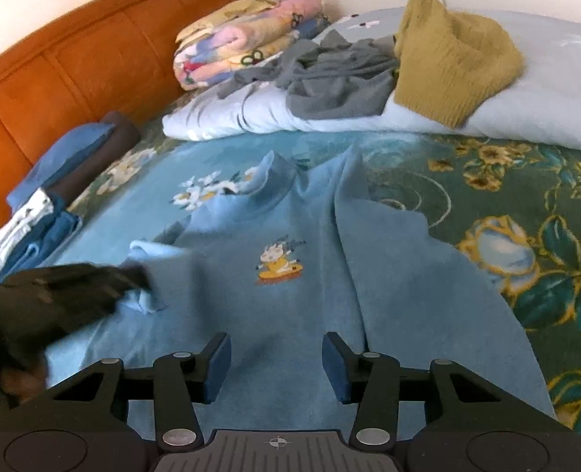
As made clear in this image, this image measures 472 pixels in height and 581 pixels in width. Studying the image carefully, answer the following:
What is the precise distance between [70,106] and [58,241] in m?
0.66

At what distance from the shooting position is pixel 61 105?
876 mm

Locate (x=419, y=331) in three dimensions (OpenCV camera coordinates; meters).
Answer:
(0.078, 0.056, 0.179)

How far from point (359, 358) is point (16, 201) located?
1028mm

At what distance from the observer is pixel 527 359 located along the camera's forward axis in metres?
0.14

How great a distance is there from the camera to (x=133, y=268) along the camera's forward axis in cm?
23.8

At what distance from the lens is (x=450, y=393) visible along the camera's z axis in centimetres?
6.7

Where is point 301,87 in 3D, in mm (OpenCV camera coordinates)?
(17, -216, 441)

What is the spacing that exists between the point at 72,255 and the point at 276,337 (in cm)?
51.1

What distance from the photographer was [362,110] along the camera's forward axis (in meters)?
0.40

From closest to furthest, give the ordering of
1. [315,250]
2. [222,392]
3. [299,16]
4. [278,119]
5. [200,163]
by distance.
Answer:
[222,392]
[315,250]
[278,119]
[200,163]
[299,16]

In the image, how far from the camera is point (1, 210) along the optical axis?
0.76 meters

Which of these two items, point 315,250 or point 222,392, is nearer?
point 222,392

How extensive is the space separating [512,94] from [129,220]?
611mm

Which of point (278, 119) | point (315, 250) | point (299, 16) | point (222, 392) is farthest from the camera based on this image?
point (299, 16)

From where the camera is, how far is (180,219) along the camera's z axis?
41.5 centimetres

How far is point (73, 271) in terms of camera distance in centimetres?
21.9

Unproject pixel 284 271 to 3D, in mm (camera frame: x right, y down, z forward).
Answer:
(-5, 31, 283)

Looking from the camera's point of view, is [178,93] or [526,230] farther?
[178,93]

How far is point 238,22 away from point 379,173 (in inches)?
37.76

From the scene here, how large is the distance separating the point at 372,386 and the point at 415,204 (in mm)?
247

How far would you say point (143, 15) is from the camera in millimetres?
1041

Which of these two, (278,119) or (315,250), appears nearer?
(315,250)
